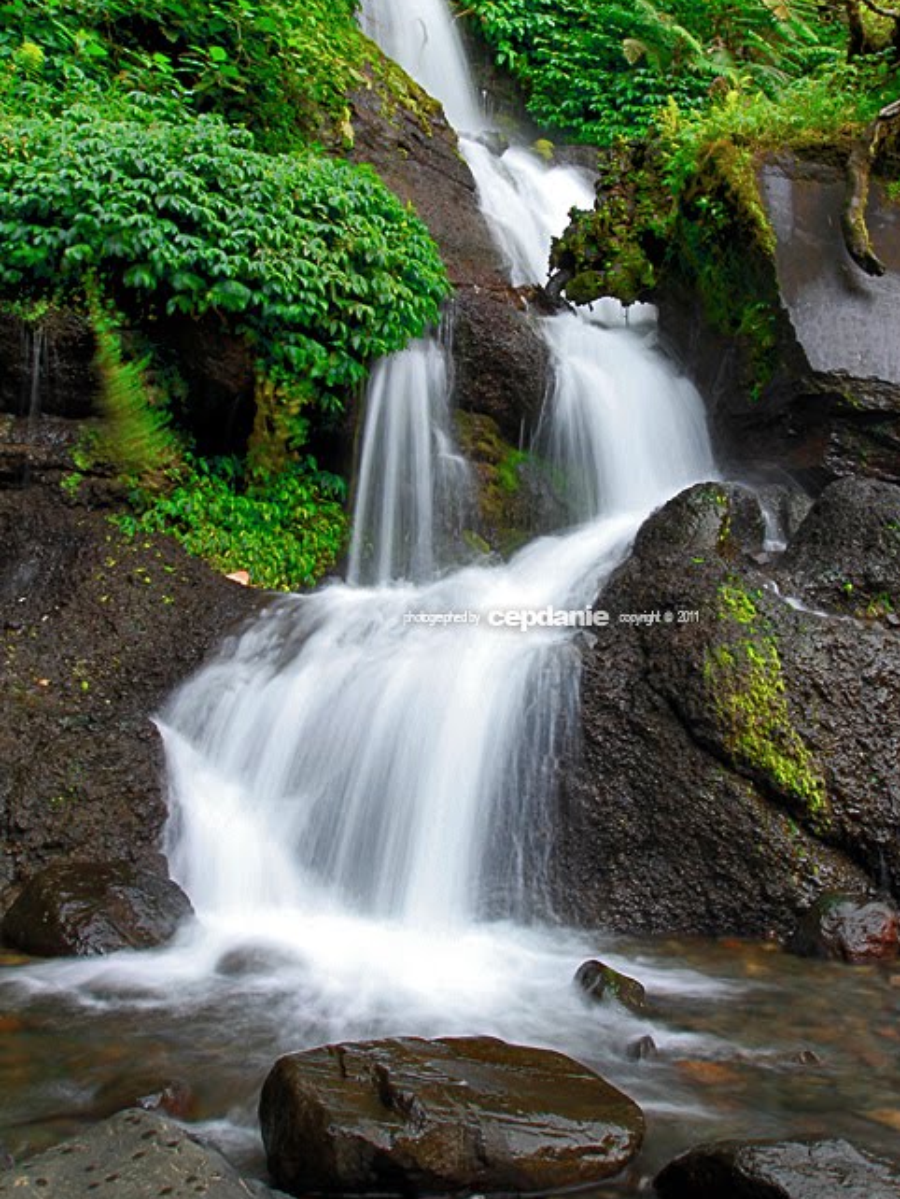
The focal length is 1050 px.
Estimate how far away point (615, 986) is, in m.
3.992
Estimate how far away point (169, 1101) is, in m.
3.111
